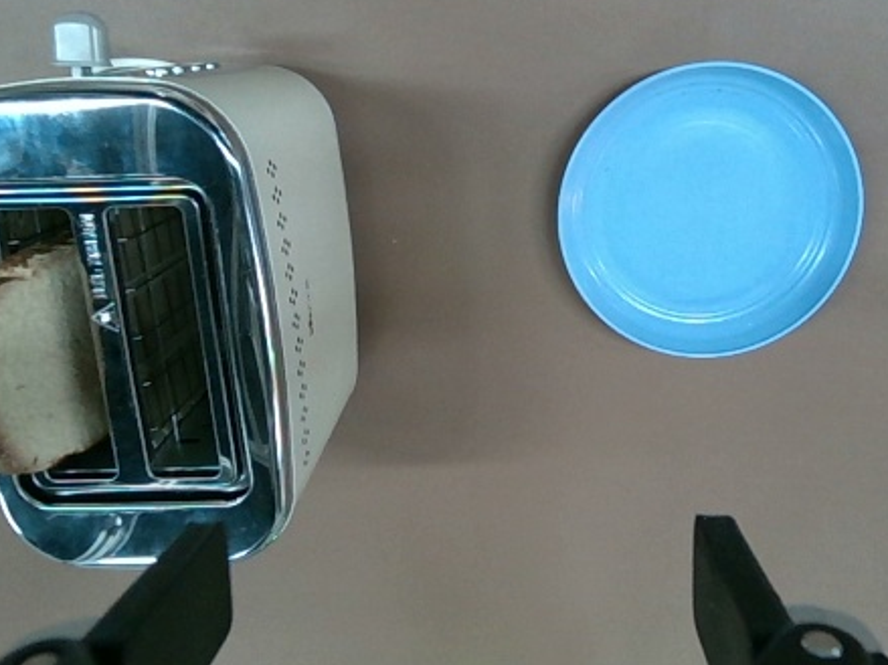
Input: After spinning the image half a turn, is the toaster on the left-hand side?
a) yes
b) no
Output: b) no
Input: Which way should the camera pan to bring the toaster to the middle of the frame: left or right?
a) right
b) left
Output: b) left
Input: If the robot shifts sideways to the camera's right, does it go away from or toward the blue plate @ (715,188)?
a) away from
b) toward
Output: b) toward
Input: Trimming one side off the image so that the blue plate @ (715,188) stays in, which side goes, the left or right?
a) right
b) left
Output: b) left
